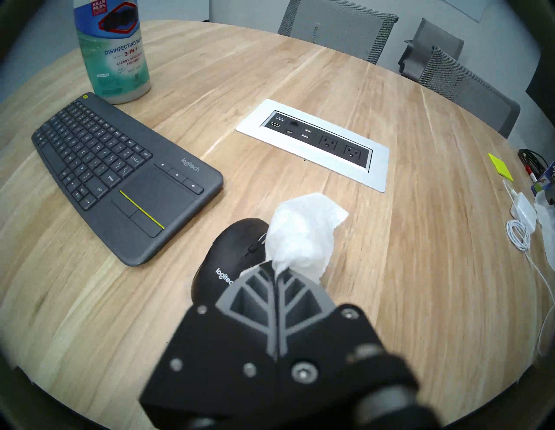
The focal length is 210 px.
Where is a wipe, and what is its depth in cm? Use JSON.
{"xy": [299, 238], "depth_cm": 12.8}
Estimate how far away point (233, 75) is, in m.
0.43
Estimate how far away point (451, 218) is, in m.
0.29
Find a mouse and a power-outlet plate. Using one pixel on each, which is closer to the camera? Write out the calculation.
Mouse: at (237, 250), depth ≈ 17.9 cm
Power-outlet plate: at (282, 123), depth ≈ 35.3 cm
Comparison: 17.9 < 35.3
Answer: mouse
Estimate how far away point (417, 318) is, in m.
0.20
